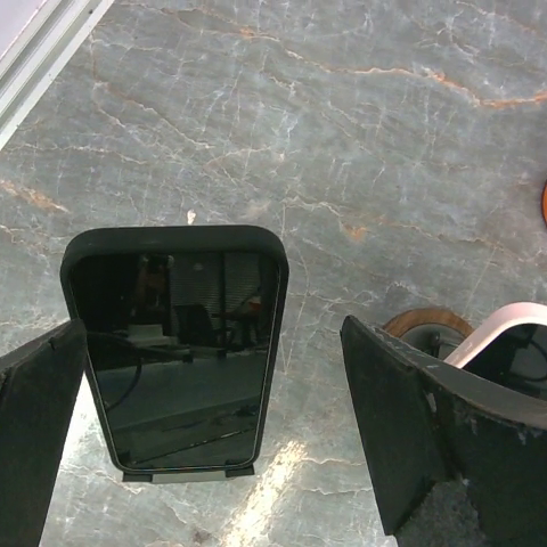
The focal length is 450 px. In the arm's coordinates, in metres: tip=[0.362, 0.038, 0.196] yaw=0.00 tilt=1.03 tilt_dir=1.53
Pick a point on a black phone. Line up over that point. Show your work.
Black phone: pixel (177, 353)
Spot straight below the gripper: (211, 331)
Gap right in the image ≈ -0.013 m
Gap up in the image ≈ -0.008 m
Image right, in the arm's axes = (cos(yaw), sin(yaw)) = (cos(0.00), sin(0.00)) = (1.000, 0.000)
Image up, in the arm's axes = (-sin(yaw), cos(yaw)) = (0.000, 1.000)
Move = gap right × image right + gap up × image up = -0.013 × (1.000, 0.000) + (-0.008) × (0.000, 1.000) = (-0.013, -0.008) m
Target = tip + move = (0.362, 0.038) + (-0.013, -0.008) = (0.349, 0.030) m
Length of the move = √((-0.013)² + (-0.008)²) = 0.015 m
Already lined up (within 0.02 m)? 0.015 < 0.02, so yes
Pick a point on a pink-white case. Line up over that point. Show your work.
Pink-white case: pixel (531, 347)
Spot straight below the gripper: (211, 331)
Gap right in the image ≈ 0.158 m
Gap up in the image ≈ -0.007 m
Image right, in the arm's axes = (cos(yaw), sin(yaw)) = (cos(0.00), sin(0.00)) = (1.000, 0.000)
Image up, in the arm's axes = (-sin(yaw), cos(yaw)) = (0.000, 1.000)
Move = gap right × image right + gap up × image up = 0.158 × (1.000, 0.000) + (-0.007) × (0.000, 1.000) = (0.158, -0.007) m
Target = tip + move = (0.362, 0.038) + (0.158, -0.007) = (0.520, 0.031) m
Length of the move = √(0.158² + (-0.007)²) = 0.158 m
Already lined up (within 0.02 m)? 0.158 ≥ 0.02, so no
